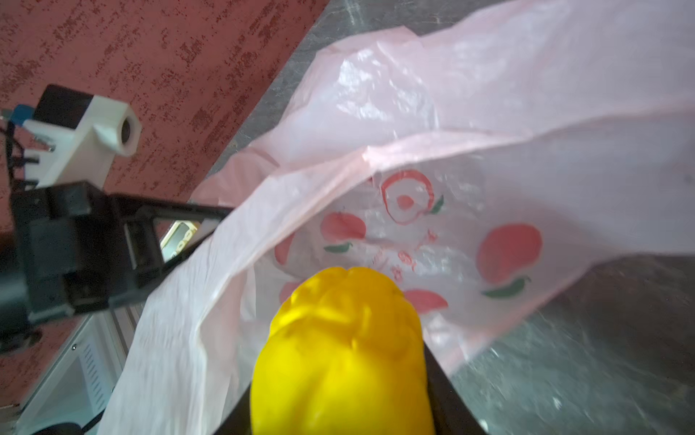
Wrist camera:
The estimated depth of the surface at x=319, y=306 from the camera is 6.9 centimeters.
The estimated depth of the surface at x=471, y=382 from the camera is 21.5 centimeters.
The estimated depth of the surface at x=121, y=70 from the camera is 35.6 centimeters.
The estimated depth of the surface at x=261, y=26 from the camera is 47.2 centimeters.
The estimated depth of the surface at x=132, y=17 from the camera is 34.2 centimeters.
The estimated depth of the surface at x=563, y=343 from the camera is 20.0 centimeters.
